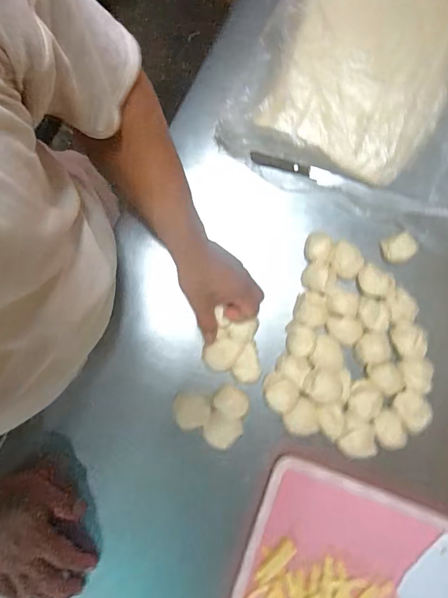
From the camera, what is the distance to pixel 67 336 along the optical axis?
14.30 inches

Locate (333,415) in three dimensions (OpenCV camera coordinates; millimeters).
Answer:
(143, 135, 564)

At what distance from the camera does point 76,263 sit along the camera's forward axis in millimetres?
328

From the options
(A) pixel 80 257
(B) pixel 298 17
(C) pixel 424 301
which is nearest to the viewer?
(A) pixel 80 257

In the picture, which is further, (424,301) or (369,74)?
(424,301)

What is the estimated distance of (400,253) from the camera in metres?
0.567

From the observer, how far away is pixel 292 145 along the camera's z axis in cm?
53.7

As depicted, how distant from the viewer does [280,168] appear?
57.6 centimetres

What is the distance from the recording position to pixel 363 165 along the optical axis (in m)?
0.536

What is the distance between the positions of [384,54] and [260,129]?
223 mm

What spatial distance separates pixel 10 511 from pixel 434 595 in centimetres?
54.4

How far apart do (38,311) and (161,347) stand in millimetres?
291

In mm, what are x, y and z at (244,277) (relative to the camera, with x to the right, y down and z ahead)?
(25, -38, 496)

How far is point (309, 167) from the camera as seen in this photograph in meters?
0.566

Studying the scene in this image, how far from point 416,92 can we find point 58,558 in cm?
78.6

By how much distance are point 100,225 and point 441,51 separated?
0.573m

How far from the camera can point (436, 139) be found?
533 millimetres

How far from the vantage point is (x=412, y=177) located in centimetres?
54.6

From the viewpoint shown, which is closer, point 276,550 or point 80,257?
point 80,257

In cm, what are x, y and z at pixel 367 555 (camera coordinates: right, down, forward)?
(18.1, 29.9, 58.7)

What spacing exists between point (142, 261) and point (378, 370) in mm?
362

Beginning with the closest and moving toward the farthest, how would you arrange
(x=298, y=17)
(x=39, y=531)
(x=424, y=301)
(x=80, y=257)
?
(x=80, y=257)
(x=298, y=17)
(x=39, y=531)
(x=424, y=301)

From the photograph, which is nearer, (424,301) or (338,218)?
(338,218)
